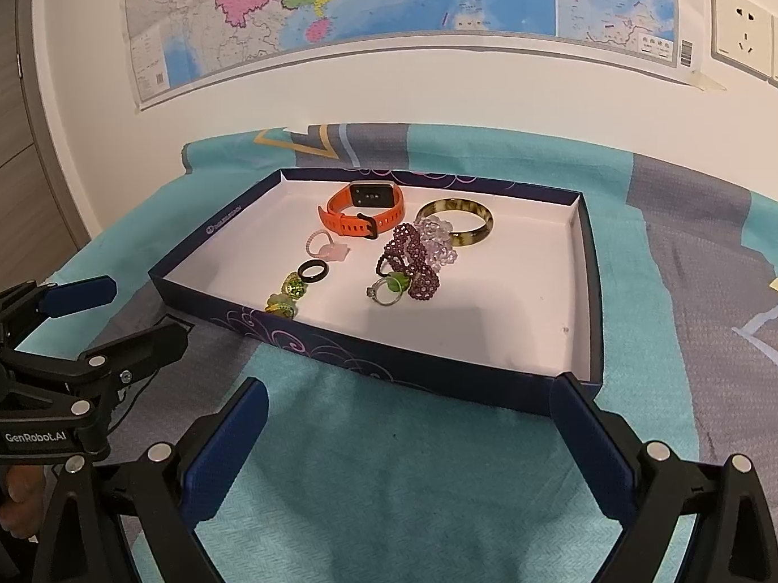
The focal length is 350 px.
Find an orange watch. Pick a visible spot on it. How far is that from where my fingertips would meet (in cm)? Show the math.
Where the fingertips would meet: at (409, 378), depth: about 12.9 cm
Orange watch: at (362, 194), depth: about 30.3 cm
Ahead = object depth - fingertip depth = 30.3 - 12.9 = 17.4 cm
Right of the fingertips: about -4.0 cm
Down from the fingertips: about -11.7 cm
Total distance = sqrt(ahead^2 + right^2 + down^2) = sqrt(17.4^2 + (-4.0)^2 + (-11.7)^2) = 21.3 cm
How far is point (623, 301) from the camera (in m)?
0.198
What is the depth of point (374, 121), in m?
0.397
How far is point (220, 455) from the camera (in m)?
0.072
